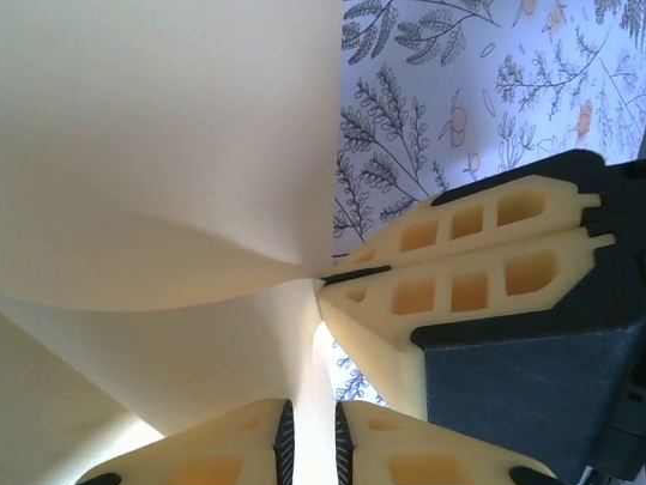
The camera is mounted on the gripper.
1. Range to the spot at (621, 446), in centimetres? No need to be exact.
Roughly 10 cm.
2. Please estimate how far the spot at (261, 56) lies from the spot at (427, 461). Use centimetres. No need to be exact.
Roughly 9 cm.
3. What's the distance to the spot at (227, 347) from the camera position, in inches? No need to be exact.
Roughly 4 in.
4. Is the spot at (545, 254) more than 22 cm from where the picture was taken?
No.
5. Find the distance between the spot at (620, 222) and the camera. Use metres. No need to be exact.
Roughly 0.09 m.
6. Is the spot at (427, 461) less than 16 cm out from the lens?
Yes.
